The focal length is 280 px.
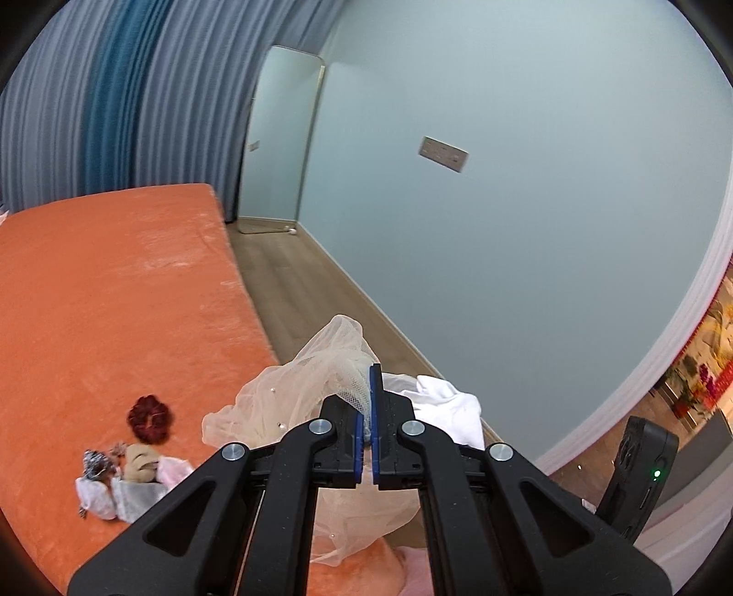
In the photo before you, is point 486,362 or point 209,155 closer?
point 486,362

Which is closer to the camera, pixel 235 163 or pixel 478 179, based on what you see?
pixel 478 179

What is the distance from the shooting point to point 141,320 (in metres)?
0.47

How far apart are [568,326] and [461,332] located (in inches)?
18.09

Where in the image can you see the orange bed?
[115,297]

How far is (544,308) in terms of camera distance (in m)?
0.84

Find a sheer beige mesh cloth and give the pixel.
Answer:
(293,390)

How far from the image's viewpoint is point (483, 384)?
1.06m

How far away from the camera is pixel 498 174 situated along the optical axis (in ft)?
2.92

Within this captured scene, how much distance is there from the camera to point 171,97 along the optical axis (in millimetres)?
1088

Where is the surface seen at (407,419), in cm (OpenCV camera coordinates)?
(1.3, 4.1, 8.8)

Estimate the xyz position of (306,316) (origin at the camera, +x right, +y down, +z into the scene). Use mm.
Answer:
(-309, 93, 1402)

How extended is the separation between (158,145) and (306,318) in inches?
59.06

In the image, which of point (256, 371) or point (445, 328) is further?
point (445, 328)

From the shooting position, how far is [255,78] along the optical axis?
4.428 ft

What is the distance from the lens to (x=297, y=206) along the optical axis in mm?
2138

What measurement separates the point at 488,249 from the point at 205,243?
0.99 metres

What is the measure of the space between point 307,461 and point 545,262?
980 millimetres

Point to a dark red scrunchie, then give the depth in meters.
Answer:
(150, 417), 0.315 meters

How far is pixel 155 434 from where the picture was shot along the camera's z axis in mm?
300
